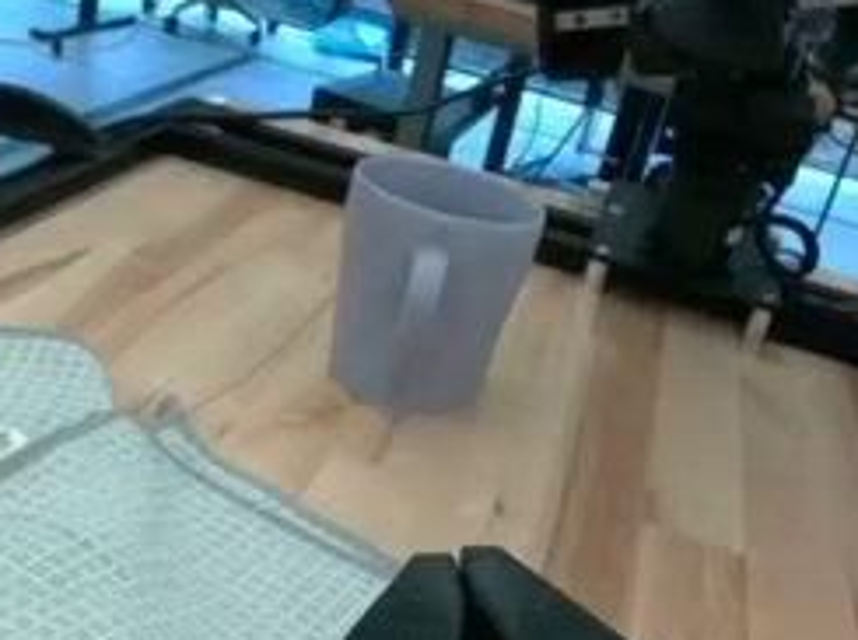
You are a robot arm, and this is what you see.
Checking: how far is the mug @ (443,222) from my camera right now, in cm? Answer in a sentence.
The distance from the camera to the mug @ (443,222) is 47.1 centimetres.

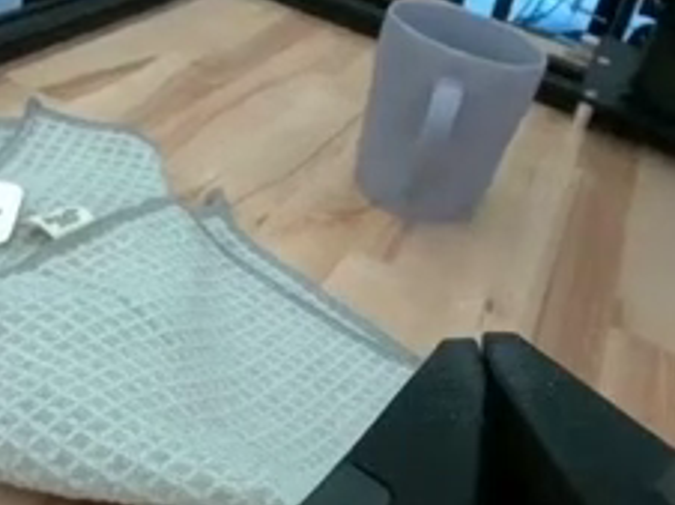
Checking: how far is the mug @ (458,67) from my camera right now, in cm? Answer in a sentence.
The distance from the camera to the mug @ (458,67) is 47.5 centimetres.

